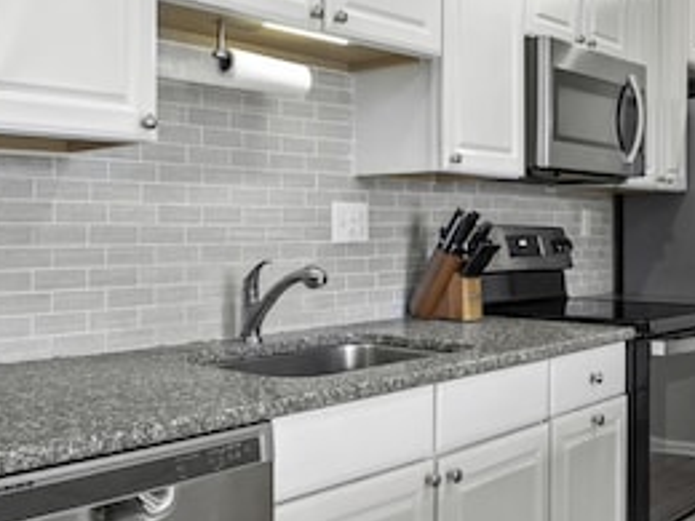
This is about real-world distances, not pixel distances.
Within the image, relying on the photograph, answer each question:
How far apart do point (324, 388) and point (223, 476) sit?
303mm

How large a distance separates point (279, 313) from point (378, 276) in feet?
1.51

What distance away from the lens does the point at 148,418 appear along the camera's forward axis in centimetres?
131

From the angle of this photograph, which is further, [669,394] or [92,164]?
[669,394]

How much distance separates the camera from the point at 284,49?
2376 mm

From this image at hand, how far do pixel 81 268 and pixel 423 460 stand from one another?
2.78 ft

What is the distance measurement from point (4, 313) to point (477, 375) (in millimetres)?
1046

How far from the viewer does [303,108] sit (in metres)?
2.48

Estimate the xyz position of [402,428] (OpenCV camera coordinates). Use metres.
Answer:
(0.10, 0.34, 1.82)

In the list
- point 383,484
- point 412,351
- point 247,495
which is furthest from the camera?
point 412,351

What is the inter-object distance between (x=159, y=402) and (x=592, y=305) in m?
2.28

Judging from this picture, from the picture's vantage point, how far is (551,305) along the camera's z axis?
331 centimetres

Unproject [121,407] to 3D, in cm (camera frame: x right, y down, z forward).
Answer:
(-36, 24, 137)

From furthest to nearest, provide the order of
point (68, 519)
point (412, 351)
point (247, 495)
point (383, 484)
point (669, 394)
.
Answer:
point (669, 394), point (412, 351), point (383, 484), point (247, 495), point (68, 519)

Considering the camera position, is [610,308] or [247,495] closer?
[247,495]

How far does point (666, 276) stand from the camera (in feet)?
13.1

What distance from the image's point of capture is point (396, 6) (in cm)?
230

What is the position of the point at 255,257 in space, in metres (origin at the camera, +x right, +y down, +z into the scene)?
(-0.25, -0.01, 2.34)

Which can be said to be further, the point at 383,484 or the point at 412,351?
the point at 412,351

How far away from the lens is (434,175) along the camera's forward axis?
2.74m

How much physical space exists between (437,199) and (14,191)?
1581 mm

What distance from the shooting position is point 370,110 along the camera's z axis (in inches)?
104

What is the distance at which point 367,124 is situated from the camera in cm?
264
